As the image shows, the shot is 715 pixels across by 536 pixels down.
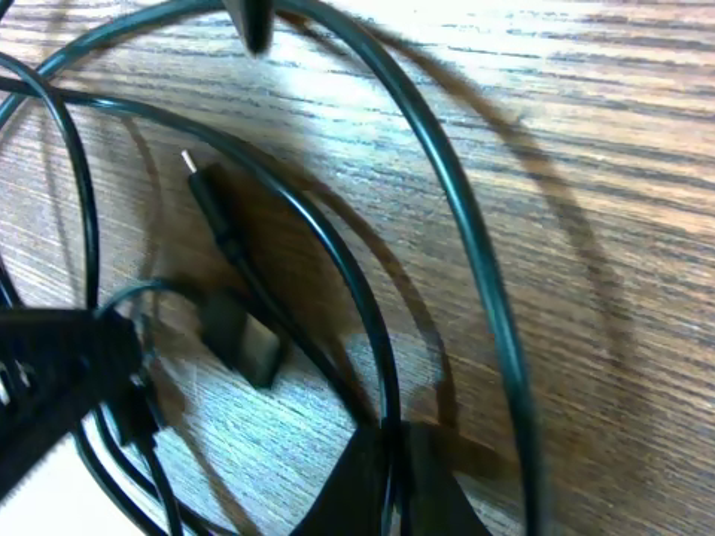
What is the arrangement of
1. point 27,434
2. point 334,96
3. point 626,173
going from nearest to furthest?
point 626,173
point 334,96
point 27,434

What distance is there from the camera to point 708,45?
5.9 centimetres

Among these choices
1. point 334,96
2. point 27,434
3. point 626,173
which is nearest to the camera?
point 626,173

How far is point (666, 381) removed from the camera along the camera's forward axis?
70 mm

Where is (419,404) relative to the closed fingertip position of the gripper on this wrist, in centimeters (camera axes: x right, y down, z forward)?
(0.5, -0.7, 0.2)

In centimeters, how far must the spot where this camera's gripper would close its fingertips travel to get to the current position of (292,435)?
3.5

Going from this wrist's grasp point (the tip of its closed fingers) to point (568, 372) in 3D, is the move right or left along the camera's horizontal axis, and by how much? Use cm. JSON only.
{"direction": "right", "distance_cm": 2.8}

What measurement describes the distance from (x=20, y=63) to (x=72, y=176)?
3.2 centimetres

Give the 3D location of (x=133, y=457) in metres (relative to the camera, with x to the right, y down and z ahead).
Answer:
(-0.073, 0.062, 0.164)

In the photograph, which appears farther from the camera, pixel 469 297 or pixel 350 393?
pixel 350 393

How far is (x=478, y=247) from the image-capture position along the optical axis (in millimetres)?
73

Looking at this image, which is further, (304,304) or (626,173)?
(304,304)

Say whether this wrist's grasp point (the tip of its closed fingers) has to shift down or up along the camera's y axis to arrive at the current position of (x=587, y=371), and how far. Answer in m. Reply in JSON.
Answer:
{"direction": "up", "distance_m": 0.018}

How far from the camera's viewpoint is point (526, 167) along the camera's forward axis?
75 millimetres

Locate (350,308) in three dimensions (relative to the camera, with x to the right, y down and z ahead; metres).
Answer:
(-0.001, 0.009, 0.102)

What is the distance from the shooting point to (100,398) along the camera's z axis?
132 mm

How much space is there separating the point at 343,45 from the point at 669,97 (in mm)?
56

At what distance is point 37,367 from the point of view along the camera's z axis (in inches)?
4.66

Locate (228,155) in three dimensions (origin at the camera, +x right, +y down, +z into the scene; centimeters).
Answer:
(-2.8, -2.5, 10.8)

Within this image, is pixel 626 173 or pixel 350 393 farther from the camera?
pixel 350 393

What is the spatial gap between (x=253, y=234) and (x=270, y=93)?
0.031 m

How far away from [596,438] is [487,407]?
0.75 inches

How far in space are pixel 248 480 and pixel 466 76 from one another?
11.5 centimetres

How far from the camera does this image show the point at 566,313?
3.01 inches

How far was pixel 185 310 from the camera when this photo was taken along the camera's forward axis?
0.134 metres

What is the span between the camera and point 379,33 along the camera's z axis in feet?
0.281

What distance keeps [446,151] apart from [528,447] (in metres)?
0.050
